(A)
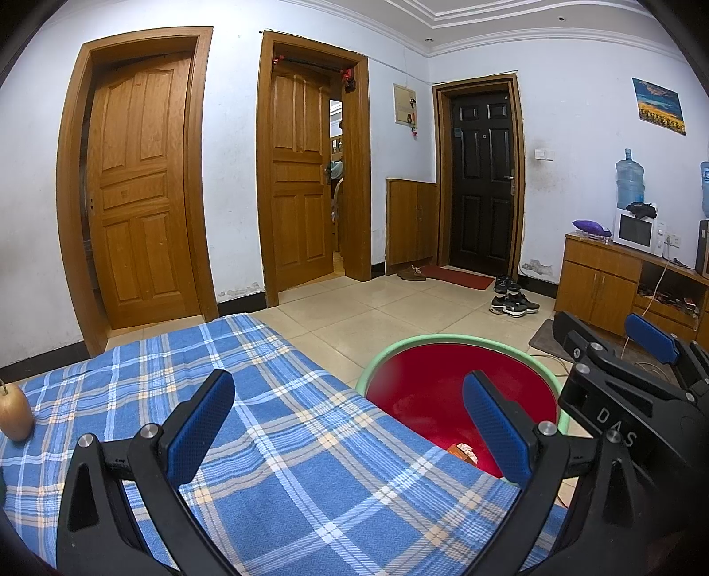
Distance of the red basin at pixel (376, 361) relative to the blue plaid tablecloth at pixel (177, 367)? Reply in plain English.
The distance of the blue plaid tablecloth at pixel (177, 367) from the red basin at pixel (376, 361) is about 0.25 m.
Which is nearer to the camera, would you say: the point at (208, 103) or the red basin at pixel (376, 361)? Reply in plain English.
Between the point at (208, 103) and the red basin at pixel (376, 361), the lens is nearest to the red basin at pixel (376, 361).
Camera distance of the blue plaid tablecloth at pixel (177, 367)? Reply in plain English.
The depth of the blue plaid tablecloth at pixel (177, 367) is 0.28 m.
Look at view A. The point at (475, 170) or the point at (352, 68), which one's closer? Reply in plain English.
From the camera's viewpoint, the closer of the point at (352, 68) and the point at (475, 170) is the point at (352, 68).
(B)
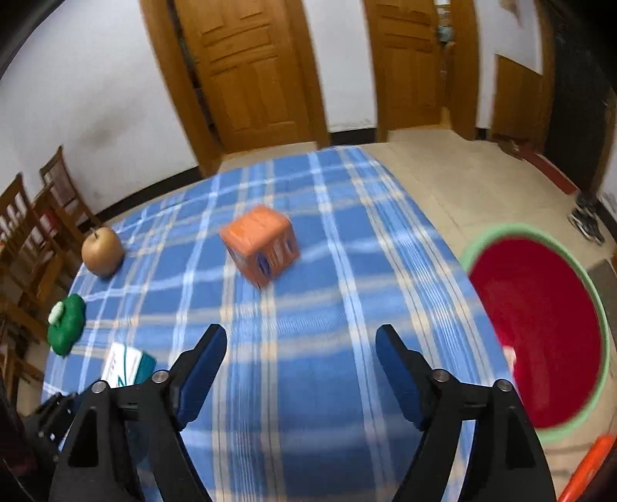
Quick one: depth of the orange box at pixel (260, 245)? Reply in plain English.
The orange box at pixel (260, 245) has a depth from the camera of 0.18 m.
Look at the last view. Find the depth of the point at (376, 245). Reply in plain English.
The scene depth at the point at (376, 245) is 0.21 m.
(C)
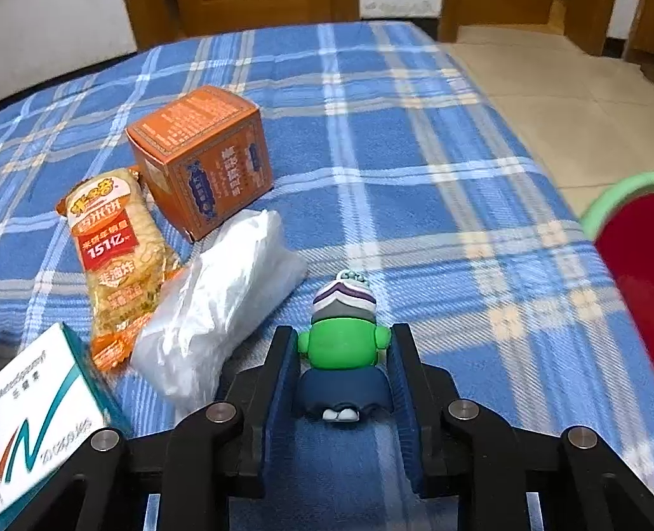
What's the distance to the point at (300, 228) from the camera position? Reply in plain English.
The range from the camera to the point at (300, 228) is 0.17 m.
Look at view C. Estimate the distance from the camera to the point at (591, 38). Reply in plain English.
The photo places the point at (591, 38) at a depth of 1.45 m.
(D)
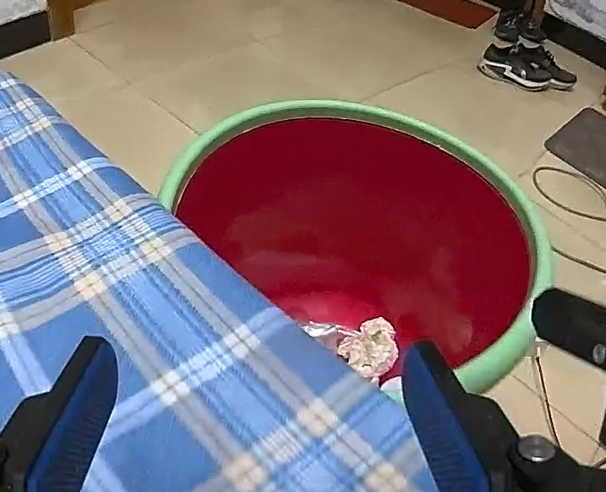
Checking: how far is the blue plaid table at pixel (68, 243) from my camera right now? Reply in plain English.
In this image, the depth of the blue plaid table at pixel (68, 243) is roughly 0.25 m.
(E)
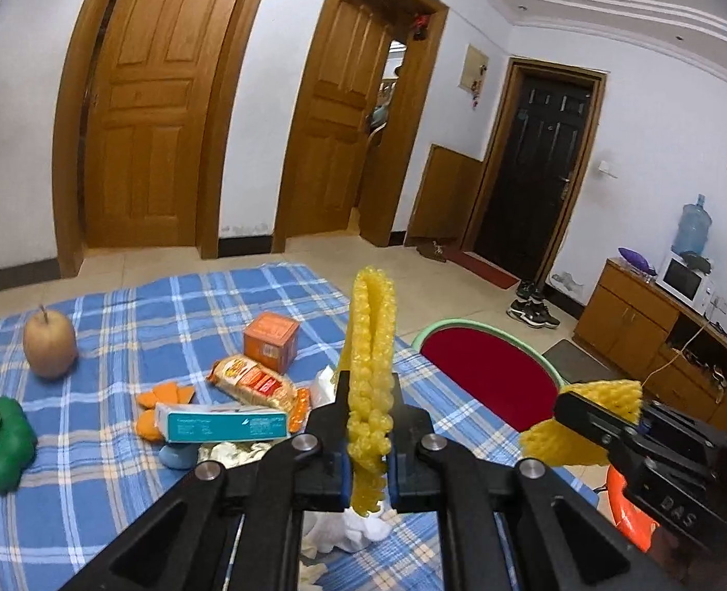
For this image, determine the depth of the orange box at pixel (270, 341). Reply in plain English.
From the lens, the orange box at pixel (270, 341) is about 0.28 m away.
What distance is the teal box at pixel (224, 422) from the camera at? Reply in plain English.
The camera sees the teal box at pixel (224, 422) at a depth of 0.18 m.
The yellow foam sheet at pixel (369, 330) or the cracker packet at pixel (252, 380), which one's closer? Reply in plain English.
Between the cracker packet at pixel (252, 380) and the yellow foam sheet at pixel (369, 330), the lens is nearest to the yellow foam sheet.
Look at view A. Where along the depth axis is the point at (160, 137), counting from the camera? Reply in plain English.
Along the camera's viewing axis, the point at (160, 137) is 1.24 m out.
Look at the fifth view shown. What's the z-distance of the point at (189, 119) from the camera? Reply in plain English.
The range from the camera to the point at (189, 119) is 1.39 m.
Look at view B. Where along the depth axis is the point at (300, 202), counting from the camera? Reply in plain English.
From where the picture was taken, the point at (300, 202) is about 0.27 m away.
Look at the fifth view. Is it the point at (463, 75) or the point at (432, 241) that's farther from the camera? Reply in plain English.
Of the point at (463, 75) and the point at (432, 241), the one sitting further away is the point at (432, 241).
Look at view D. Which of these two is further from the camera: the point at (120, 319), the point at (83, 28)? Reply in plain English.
Between the point at (120, 319) and the point at (83, 28), the more distant from the lens is the point at (83, 28).
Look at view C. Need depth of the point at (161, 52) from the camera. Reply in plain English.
The point at (161, 52) sits 0.28 m from the camera.
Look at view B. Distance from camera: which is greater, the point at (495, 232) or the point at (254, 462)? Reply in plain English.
Of the pair the point at (495, 232) and the point at (254, 462), the one farther out is the point at (495, 232).
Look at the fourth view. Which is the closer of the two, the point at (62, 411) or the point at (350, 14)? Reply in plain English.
Out of the point at (62, 411) and the point at (350, 14), closest to the camera is the point at (62, 411).
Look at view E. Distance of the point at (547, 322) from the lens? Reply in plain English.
The distance from the camera to the point at (547, 322) is 1.81 m.
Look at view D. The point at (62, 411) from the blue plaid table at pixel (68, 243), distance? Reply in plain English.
The estimated distance from the blue plaid table at pixel (68, 243) to the point at (62, 411) is 0.18 m.
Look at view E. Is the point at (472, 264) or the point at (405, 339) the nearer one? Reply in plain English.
Depth-wise, of the point at (472, 264) and the point at (405, 339), the nearer is the point at (405, 339).
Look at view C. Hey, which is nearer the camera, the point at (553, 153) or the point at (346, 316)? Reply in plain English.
Between the point at (553, 153) and the point at (346, 316), the one closer to the camera is the point at (346, 316).
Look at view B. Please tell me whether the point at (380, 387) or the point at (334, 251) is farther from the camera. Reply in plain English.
Between the point at (334, 251) and the point at (380, 387), the one that lies farther from the camera is the point at (334, 251).
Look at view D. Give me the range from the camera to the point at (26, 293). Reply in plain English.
The distance between the camera and the point at (26, 293) comes out to 0.22 m.
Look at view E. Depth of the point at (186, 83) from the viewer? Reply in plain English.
Seen from the camera, the point at (186, 83) lies at a depth of 1.26 m.
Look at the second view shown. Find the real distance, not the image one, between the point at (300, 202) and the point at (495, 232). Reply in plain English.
As the crow flies, the point at (300, 202) to the point at (495, 232) is 0.23 m.
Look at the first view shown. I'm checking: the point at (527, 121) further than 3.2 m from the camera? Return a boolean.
False
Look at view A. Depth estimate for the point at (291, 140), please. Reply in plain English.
The z-distance from the camera to the point at (291, 140) is 1.89 m.
